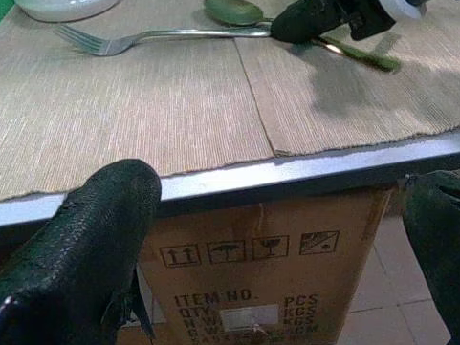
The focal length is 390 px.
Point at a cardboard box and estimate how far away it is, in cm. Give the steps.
Position in the image: (253, 272)
Endpoints: (152, 292), (364, 265)
Size in the image = sqrt((364 - 152)^2 + (292 - 265)^2) = 214 px
True size ≈ 31.4 cm
Depth = focal length * true size / size in the image = 390 * 31.4 / 214 = 57.2 cm
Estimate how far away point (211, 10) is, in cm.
36.5
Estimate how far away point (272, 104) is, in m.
0.28
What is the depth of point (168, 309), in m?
0.63
